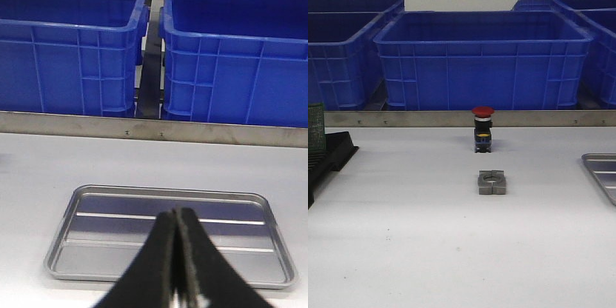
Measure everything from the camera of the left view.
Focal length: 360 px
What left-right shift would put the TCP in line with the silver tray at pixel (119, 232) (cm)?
Maybe 5.9 centimeters to the left.
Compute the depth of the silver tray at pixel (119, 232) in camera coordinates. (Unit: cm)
Approximately 39.1 centimeters.
